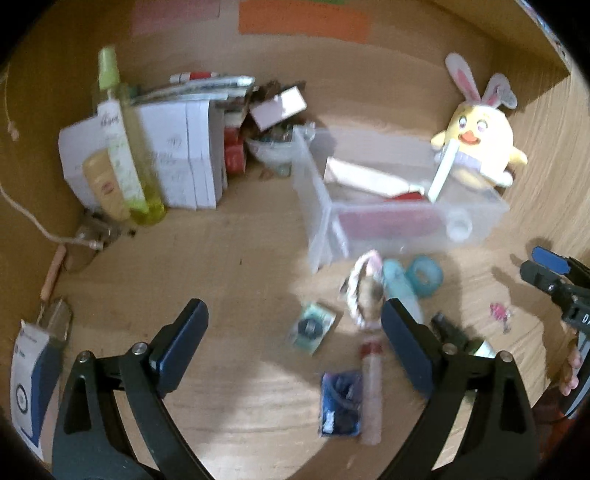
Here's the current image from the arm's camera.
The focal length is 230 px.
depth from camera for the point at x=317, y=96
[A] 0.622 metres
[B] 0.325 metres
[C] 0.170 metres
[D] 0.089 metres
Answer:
B
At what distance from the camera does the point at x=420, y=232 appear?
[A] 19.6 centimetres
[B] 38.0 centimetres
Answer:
A
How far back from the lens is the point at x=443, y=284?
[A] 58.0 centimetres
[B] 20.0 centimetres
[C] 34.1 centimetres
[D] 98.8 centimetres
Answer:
B
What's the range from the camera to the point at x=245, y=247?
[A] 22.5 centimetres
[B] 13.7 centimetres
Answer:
A
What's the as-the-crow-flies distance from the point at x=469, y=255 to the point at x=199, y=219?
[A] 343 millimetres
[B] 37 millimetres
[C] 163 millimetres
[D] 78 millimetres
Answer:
A
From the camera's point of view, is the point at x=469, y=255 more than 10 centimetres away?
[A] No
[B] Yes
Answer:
B
